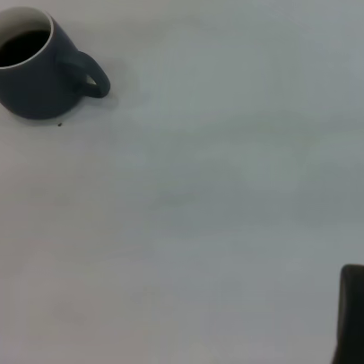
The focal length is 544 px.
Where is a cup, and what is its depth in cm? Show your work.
Position in the image: (30, 77)
Edge pixels: (0, 102), (67, 36)
Size in the image = √((67 − 0)² + (102 − 36)²) = 94 px
Physical size ≈ 9.1 cm
Distance = focal length × physical size ÷ size in the image = 544 × 9.1 ÷ 94 = 52.7 cm
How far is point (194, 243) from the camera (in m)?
0.49
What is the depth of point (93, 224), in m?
0.50
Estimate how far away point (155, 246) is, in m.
0.49
